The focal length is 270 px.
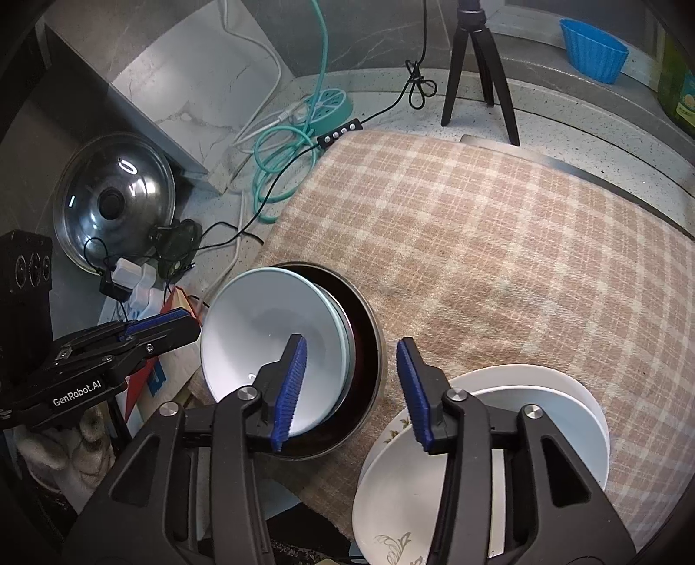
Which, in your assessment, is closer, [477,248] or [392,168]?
[477,248]

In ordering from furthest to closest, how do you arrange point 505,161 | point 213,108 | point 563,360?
point 213,108
point 505,161
point 563,360

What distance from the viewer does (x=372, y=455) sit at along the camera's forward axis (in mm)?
161

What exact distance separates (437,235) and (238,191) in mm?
366

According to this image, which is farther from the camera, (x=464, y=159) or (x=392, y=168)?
(x=392, y=168)

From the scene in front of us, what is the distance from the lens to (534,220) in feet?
0.666

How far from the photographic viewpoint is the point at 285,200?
14.90 inches

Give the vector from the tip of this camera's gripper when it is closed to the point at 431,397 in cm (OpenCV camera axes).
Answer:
(2.5, 0.3, -5.3)

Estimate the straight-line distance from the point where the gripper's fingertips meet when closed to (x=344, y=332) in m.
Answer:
0.020

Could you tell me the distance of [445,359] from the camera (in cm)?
19.6

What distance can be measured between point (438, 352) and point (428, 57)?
419mm

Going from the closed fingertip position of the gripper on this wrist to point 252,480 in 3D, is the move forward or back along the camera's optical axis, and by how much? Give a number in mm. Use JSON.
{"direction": "back", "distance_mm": 84}

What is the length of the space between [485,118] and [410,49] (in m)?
0.164

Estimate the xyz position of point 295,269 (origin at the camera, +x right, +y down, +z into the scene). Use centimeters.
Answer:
(-3.9, -0.4, 19.3)

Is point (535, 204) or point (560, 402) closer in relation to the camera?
point (560, 402)

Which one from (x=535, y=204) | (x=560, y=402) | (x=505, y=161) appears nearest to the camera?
(x=560, y=402)

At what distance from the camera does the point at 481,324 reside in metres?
0.194

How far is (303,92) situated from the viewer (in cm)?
49.8

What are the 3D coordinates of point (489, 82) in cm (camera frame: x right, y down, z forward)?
(19.3, -26.4, 25.8)

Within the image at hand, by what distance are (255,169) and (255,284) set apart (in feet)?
1.182

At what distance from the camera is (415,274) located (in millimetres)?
231

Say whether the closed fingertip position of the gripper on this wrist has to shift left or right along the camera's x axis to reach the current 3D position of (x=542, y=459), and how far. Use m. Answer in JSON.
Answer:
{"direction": "right", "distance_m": 0.050}

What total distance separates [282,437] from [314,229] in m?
0.246

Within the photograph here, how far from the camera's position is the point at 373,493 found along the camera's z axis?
0.432ft

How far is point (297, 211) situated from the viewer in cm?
30.8

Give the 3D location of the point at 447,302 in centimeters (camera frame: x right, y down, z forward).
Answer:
(8.1, 2.2, 20.9)

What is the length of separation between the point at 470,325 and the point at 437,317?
0.028m
